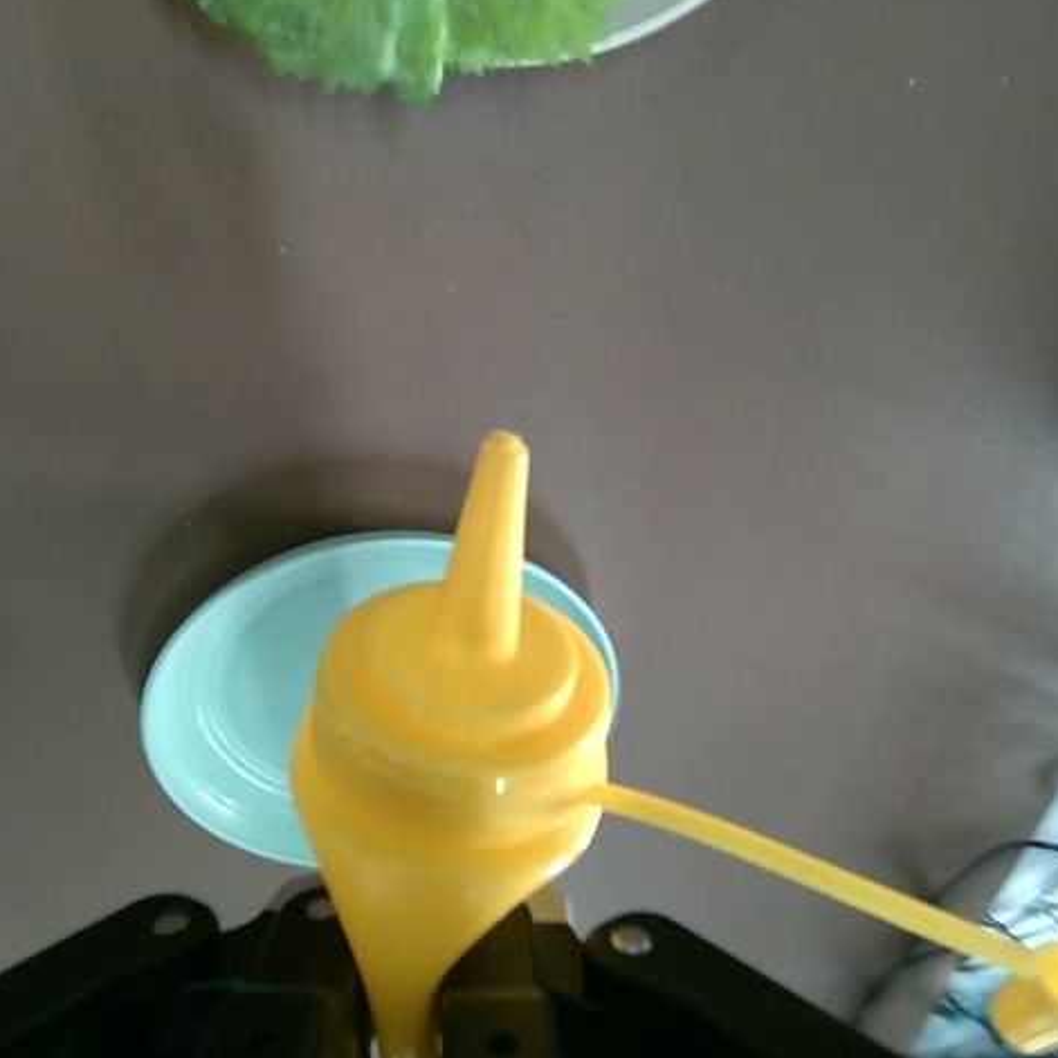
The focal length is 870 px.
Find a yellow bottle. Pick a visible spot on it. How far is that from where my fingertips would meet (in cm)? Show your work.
Where the fingertips would meet: at (444, 846), depth ≈ 16.4 cm
Yellow bottle: at (448, 755), depth ≈ 10.3 cm
Ahead = object depth − fingertip depth = 10.3 − 16.4 = -6.1 cm
Right of the fingertips ≈ 0.4 cm
Down from the fingertips ≈ -3.3 cm
Straight-line distance = √(ahead² + right² + down²) = √((-6.1)² + 0.4² + (-3.3)²) = 6.9 cm
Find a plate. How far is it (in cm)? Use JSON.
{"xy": [230, 683], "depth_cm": 36.2}
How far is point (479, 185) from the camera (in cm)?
27.2
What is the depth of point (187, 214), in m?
0.260
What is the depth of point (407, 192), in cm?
26.9
